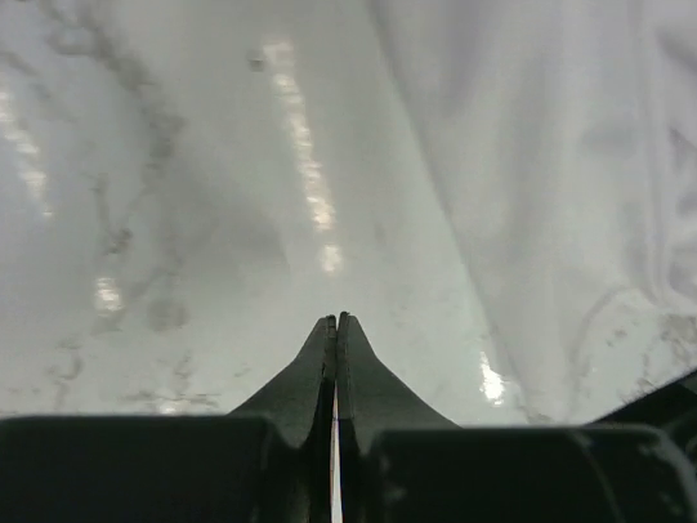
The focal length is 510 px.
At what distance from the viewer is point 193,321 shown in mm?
171

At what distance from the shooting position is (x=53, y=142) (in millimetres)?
133

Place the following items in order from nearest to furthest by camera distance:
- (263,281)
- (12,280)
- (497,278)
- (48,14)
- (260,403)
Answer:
(260,403), (48,14), (12,280), (263,281), (497,278)

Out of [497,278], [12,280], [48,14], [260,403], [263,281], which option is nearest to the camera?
[260,403]

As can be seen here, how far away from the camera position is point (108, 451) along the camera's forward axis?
0.03m

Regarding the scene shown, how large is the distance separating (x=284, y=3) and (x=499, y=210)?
0.11 meters

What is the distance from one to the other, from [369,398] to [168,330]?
104mm

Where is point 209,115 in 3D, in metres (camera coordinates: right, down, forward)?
(-0.040, -0.042, 0.144)

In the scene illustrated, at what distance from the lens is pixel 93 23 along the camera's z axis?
0.409ft

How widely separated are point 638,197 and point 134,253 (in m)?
0.21

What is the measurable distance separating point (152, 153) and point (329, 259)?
0.224 feet

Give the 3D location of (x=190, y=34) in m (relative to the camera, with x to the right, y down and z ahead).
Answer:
(-0.042, -0.060, 0.133)

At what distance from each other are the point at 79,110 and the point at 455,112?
0.379 feet

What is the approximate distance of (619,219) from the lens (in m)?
0.23

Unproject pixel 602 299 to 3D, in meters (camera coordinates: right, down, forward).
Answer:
(0.124, 0.019, 0.247)

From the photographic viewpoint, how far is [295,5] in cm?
14.0

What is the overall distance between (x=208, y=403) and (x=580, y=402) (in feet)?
0.68

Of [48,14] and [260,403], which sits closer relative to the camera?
[260,403]

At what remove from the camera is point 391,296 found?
0.649 feet

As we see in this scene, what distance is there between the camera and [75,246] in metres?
0.15

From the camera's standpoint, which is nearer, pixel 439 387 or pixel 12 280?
pixel 12 280

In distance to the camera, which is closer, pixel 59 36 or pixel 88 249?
pixel 59 36

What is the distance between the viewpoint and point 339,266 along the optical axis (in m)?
0.18
